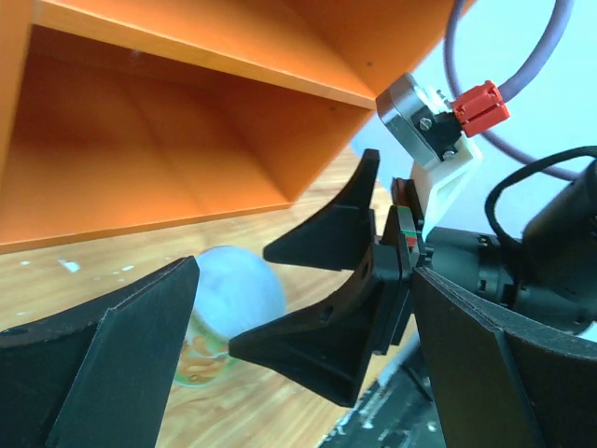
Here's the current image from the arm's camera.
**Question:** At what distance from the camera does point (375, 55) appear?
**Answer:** In camera coordinates, point (375, 55) has a depth of 39.2 centimetres.

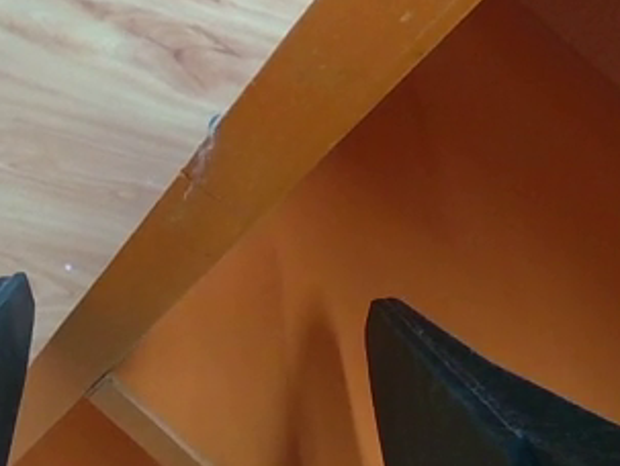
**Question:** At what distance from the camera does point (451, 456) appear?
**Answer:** In camera coordinates, point (451, 456) has a depth of 10.1 centimetres.

